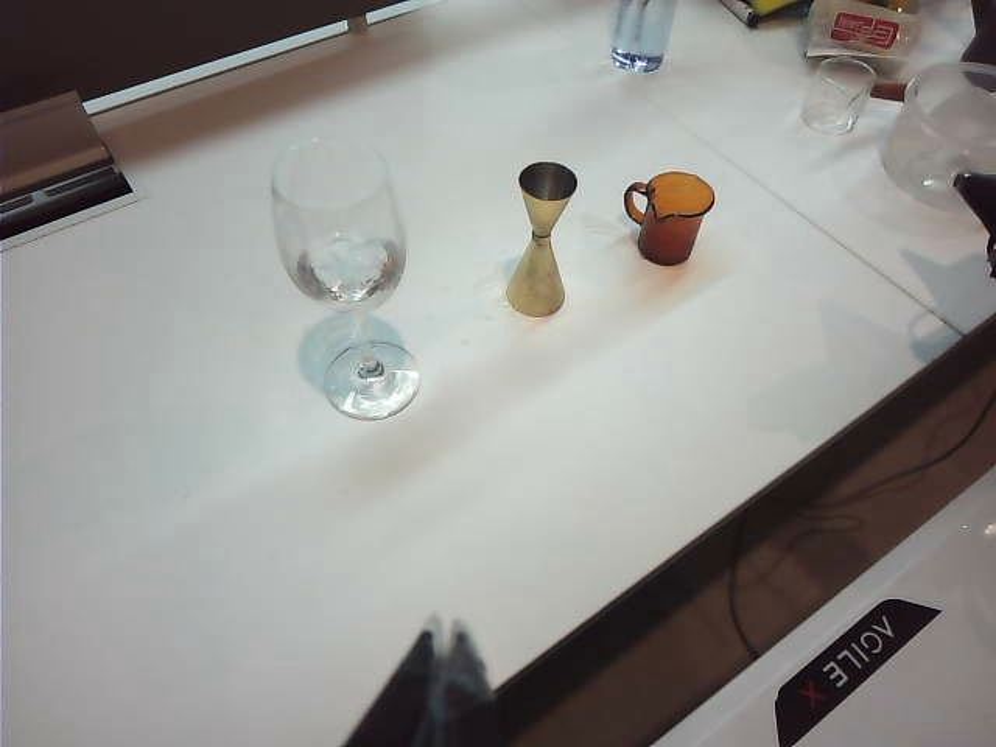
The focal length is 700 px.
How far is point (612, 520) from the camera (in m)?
0.50
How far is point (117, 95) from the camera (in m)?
0.74
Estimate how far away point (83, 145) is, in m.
0.70
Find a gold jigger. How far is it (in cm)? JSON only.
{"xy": [548, 185], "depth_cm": 52.6}
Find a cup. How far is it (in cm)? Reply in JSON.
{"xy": [679, 198], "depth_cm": 61.7}
